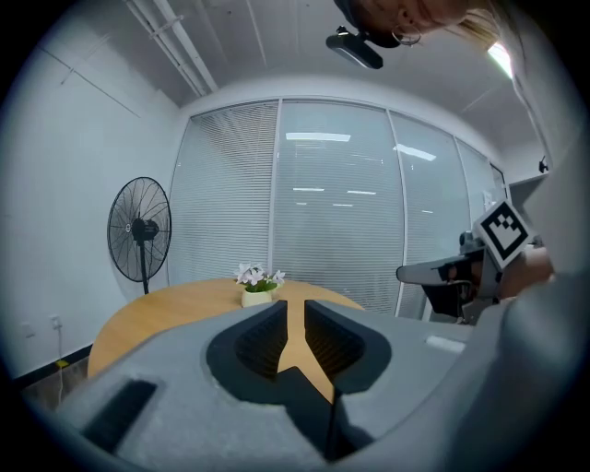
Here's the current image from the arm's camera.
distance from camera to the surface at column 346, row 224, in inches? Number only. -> 40.2
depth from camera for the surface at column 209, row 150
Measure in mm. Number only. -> 1088
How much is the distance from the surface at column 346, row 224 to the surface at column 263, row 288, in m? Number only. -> 0.771
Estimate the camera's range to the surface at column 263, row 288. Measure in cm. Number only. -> 51.8
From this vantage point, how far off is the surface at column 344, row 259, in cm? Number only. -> 101.3
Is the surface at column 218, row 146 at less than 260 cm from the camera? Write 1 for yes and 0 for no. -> 1
